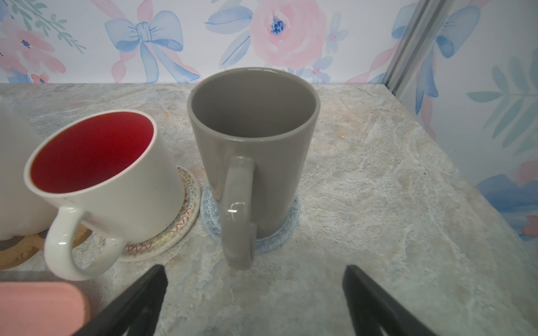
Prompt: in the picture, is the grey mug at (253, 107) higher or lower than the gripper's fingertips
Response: higher

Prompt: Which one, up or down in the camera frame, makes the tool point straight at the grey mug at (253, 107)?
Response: up

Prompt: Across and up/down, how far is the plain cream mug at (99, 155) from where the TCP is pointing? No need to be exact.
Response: left: 15 centimetres, then up: 2 centimetres

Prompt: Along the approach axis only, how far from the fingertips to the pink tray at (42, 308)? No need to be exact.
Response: 2 centimetres

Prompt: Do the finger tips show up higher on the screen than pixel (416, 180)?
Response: no

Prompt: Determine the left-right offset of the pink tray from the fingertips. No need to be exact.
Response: left: 17 centimetres

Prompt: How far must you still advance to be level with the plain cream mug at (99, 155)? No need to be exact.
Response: 10 centimetres

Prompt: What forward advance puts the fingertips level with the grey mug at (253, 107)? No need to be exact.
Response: 10 centimetres

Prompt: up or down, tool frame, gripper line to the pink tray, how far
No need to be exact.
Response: down: 7 centimetres

